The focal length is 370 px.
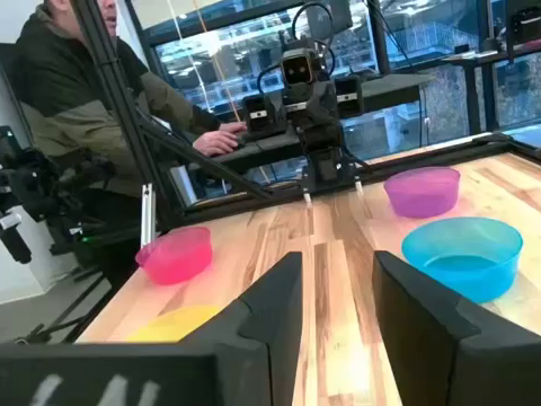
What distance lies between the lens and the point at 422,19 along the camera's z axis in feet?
10.186

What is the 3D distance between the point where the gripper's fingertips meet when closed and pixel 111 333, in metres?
0.470

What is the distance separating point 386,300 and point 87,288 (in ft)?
10.319

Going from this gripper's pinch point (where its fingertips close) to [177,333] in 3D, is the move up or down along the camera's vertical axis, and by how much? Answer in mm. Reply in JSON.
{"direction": "down", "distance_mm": 115}

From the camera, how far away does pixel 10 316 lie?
9.099ft

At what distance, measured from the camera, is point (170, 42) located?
3.489 m

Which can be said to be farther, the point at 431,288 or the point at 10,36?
the point at 10,36

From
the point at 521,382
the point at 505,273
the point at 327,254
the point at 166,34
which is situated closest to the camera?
the point at 521,382

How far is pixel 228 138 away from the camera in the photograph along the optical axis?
1192 millimetres

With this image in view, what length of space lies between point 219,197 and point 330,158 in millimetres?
306

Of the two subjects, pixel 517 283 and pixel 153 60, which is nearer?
pixel 517 283

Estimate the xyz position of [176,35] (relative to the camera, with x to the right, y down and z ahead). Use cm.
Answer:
(-85.8, -154.4, 346.0)

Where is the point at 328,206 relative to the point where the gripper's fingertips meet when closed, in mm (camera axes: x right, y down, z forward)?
(91, -11, 591)

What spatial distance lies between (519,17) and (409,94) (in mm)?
1517

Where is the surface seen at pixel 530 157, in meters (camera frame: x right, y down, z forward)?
(0.489, -0.086, 0.638)

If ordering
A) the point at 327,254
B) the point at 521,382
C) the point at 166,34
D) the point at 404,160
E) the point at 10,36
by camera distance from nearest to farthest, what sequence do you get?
the point at 521,382 < the point at 327,254 < the point at 404,160 < the point at 10,36 < the point at 166,34

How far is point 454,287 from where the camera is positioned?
341 millimetres

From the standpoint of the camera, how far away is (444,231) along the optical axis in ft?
1.375

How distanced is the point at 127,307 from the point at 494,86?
3.545m

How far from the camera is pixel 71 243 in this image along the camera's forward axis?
889 millimetres

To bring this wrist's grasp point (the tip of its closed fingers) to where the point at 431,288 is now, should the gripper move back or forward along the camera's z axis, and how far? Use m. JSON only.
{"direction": "back", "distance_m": 0.031}

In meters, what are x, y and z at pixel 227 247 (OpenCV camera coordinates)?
(-0.074, 0.078, 0.654)

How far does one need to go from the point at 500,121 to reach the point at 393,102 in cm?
281.8

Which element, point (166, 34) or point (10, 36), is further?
point (166, 34)

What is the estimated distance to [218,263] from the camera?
23.78 inches

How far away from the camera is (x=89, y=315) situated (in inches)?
21.97

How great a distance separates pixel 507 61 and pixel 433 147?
5.811 feet
